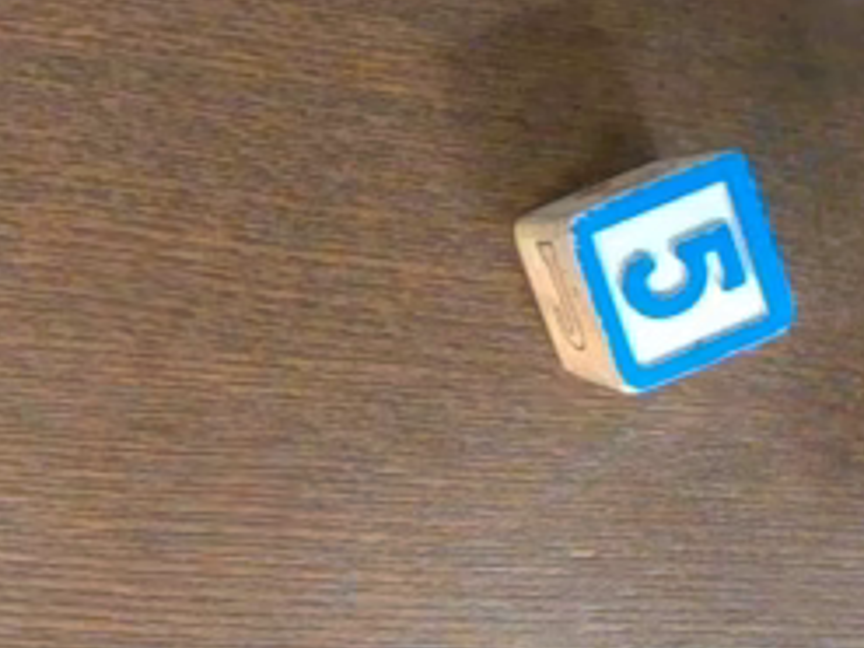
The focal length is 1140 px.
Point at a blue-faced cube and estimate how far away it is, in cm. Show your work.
Position in the image: (645, 253)
Opposite edges: (544, 318), (769, 231)
Size in the image = √((769 − 544)² + (318 − 231)²) = 241 px
Actual size ≈ 3.9 cm
Depth = focal length × actual size ÷ size in the image = 1140 × 3.9 ÷ 241 = 18.4 cm
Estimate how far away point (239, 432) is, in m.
0.204
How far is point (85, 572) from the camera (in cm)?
20.5
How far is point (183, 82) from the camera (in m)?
0.195
